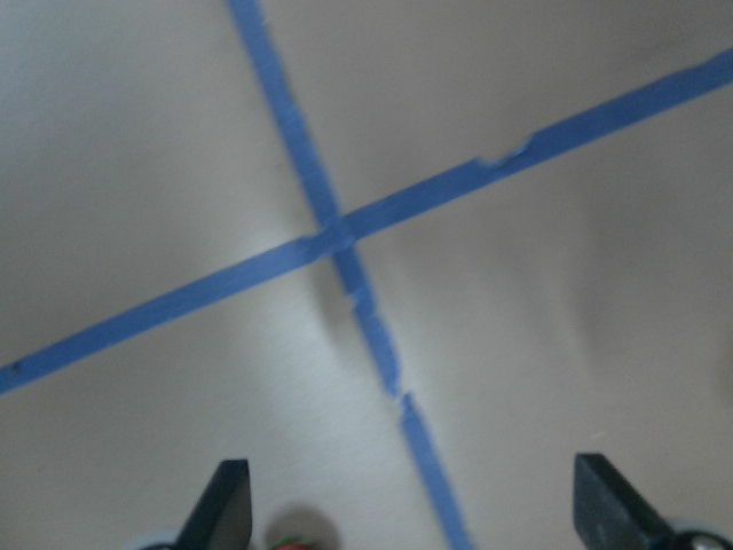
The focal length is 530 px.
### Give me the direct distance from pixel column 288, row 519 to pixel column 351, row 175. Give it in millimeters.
139 mm

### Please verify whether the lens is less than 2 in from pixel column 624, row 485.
No

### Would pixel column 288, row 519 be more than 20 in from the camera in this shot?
No

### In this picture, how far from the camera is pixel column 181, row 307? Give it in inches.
7.8 in

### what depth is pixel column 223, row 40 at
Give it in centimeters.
17.5 cm

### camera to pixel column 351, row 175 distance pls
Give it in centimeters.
18.2 cm

